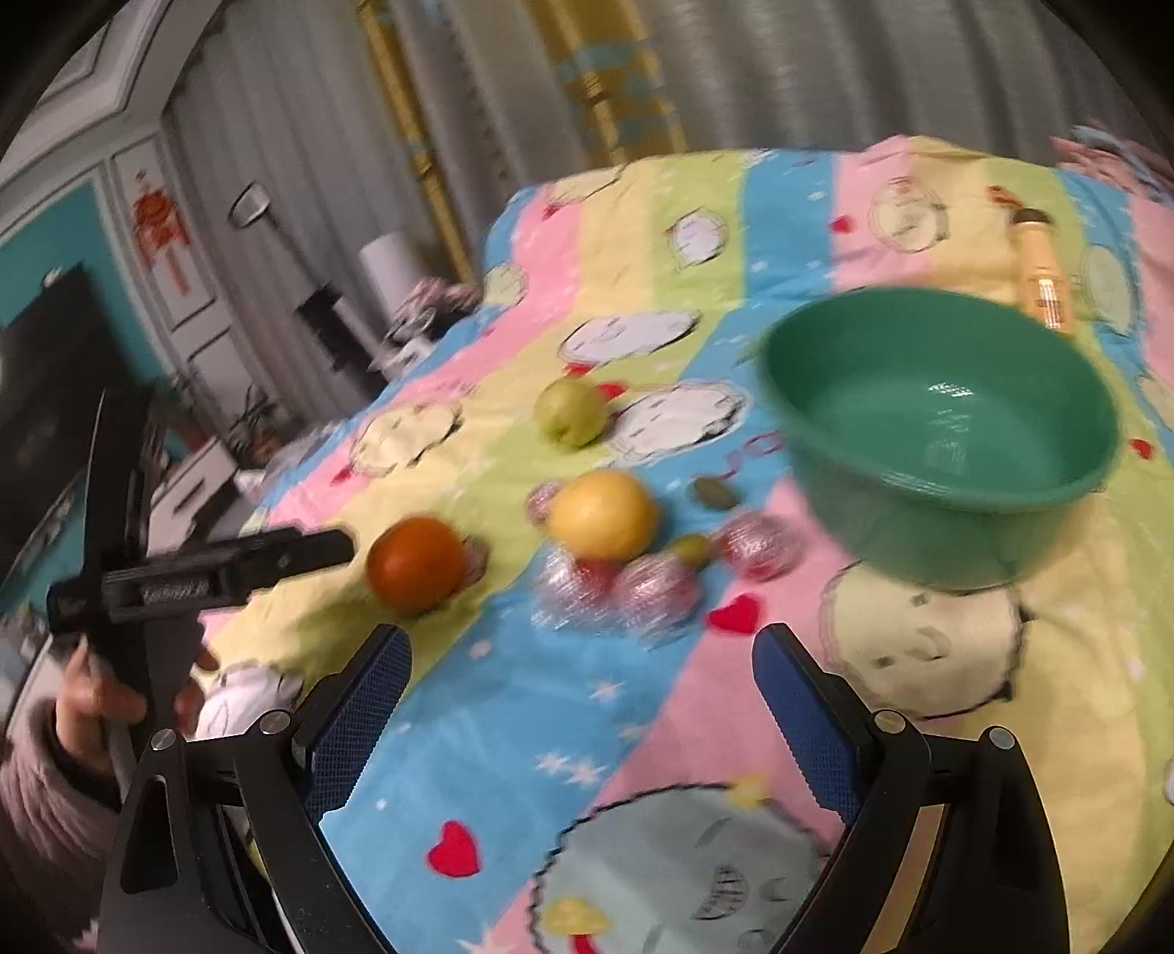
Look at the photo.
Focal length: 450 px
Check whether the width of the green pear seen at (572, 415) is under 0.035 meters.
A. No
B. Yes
A
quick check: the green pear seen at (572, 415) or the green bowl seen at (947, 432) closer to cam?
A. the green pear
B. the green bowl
B
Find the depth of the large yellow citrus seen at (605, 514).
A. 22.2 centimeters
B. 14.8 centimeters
A
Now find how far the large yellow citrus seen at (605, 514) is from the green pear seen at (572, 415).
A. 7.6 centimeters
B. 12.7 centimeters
B
